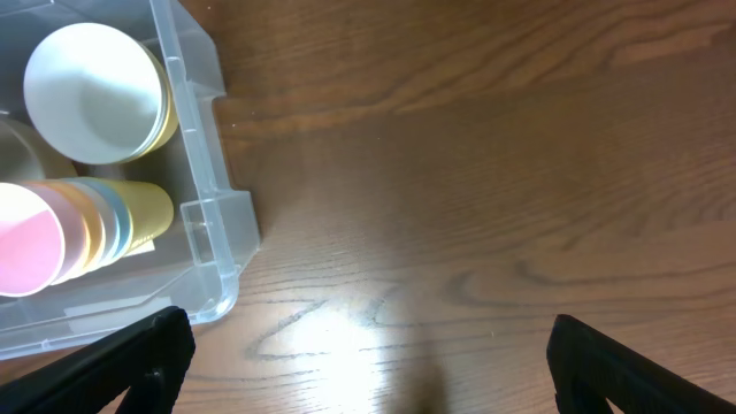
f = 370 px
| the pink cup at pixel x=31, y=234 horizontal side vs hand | left |
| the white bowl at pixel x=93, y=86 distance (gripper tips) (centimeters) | 37 |
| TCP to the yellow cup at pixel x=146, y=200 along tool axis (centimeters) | 24 |
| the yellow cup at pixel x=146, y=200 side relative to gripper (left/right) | left |
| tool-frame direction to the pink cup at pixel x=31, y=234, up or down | down |
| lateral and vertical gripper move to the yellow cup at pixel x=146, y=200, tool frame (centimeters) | left by 20, down by 7 |
